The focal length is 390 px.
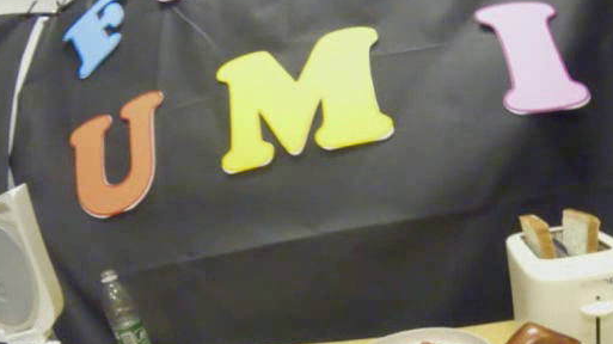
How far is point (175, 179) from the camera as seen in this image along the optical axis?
82.2 centimetres

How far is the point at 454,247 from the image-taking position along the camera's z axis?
624 millimetres

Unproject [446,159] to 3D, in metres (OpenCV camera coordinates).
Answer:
(0.242, -0.031, 0.645)

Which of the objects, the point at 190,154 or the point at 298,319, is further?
the point at 190,154

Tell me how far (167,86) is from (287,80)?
0.31 m

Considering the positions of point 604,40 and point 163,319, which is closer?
point 604,40

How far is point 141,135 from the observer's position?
0.86 metres

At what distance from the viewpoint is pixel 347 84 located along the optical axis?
0.74 metres

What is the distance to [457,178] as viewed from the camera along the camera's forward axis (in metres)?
0.63

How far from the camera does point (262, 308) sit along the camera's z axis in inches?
28.86

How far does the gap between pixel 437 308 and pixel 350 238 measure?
222 millimetres

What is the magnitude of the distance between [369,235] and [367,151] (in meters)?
0.18

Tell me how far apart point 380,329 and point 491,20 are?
0.73m

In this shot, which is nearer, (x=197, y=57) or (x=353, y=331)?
(x=353, y=331)

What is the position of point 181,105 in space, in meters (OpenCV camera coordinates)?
(-0.297, -0.189, 0.847)

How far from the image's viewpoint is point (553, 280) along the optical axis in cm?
26.5

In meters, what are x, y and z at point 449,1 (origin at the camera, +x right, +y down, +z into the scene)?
(0.250, -0.428, 0.696)

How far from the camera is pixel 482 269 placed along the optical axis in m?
0.60

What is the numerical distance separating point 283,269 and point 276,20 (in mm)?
620

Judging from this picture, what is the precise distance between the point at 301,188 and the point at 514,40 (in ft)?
1.71

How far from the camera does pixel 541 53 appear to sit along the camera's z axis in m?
0.60
